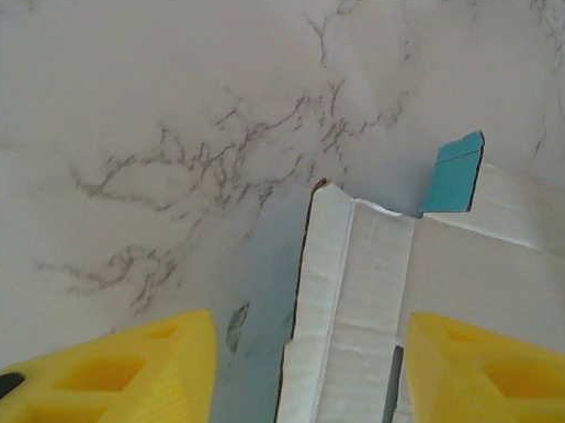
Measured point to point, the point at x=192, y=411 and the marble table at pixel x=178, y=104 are 0.088m apart.
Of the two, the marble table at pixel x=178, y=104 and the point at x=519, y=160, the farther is the point at x=519, y=160.
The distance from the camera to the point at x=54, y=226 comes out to 0.119m.
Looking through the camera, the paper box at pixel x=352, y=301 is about 0.144m away.
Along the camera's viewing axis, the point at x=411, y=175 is 0.156m out.
